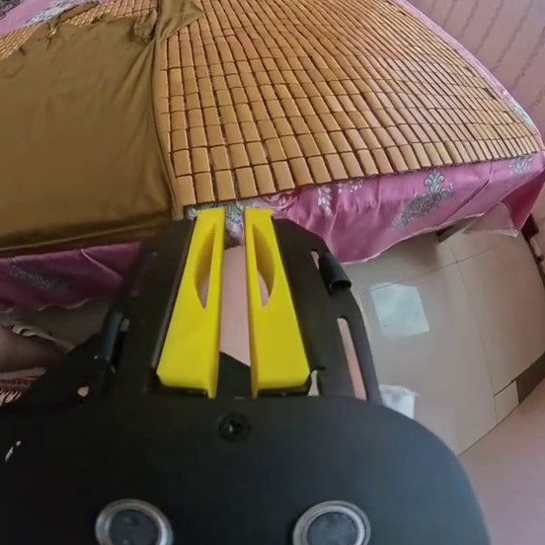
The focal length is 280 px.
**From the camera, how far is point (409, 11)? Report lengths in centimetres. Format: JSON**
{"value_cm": 59.9}

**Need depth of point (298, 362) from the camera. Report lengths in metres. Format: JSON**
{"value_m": 0.068}

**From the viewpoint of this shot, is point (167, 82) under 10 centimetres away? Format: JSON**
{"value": false}

